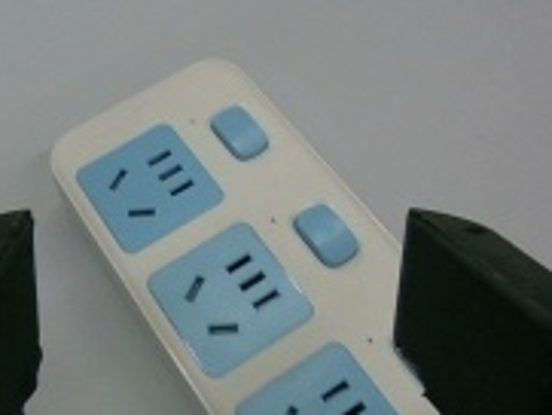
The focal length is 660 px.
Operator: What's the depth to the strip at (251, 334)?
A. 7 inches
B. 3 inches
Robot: A.
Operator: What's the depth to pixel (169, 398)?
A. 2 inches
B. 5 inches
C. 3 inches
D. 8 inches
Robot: D.
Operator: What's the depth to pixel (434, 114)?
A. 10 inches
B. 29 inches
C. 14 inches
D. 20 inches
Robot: A.
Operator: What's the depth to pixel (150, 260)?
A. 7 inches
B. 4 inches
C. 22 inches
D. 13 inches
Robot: A.
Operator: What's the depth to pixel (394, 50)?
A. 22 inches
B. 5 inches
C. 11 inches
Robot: C.
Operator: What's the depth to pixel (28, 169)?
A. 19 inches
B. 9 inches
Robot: B.
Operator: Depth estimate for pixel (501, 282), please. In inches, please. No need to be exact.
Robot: 3 inches
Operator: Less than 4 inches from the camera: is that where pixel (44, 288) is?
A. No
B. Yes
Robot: A.
